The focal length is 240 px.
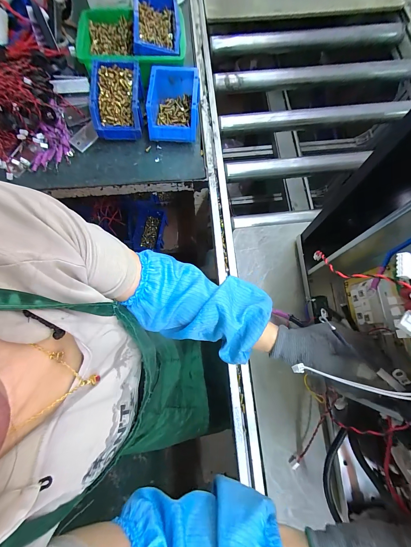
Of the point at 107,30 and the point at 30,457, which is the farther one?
the point at 107,30

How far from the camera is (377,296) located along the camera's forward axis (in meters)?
0.379

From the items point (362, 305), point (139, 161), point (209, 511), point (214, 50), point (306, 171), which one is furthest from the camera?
point (214, 50)

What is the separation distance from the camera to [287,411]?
46.4cm

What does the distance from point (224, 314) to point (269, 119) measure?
598 millimetres

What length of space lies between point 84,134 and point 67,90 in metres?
0.123

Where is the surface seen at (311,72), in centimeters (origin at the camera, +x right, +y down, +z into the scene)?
(30.9, -59.0, 69.5)

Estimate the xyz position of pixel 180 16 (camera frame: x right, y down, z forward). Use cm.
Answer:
(-5.8, -59.0, 54.6)

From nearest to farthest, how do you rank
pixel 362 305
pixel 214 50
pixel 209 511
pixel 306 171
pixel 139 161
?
pixel 209 511 < pixel 362 305 < pixel 139 161 < pixel 306 171 < pixel 214 50

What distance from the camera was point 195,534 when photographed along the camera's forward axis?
0.863 ft

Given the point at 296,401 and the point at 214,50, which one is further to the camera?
the point at 214,50

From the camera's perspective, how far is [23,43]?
1.919 ft

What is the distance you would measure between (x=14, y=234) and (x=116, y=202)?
786 mm

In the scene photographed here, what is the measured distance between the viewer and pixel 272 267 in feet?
1.694

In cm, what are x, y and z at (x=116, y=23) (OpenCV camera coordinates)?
(-21.5, -60.7, 57.6)

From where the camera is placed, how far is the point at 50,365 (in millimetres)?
204

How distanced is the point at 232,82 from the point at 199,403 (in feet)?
2.851

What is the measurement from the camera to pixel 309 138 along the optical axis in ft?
3.040

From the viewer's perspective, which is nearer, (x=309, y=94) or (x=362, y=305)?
(x=362, y=305)

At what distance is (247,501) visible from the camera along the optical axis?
0.281m

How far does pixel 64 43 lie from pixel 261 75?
1.728 ft

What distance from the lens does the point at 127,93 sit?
0.537m

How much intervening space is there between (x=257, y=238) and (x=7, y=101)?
0.595 m
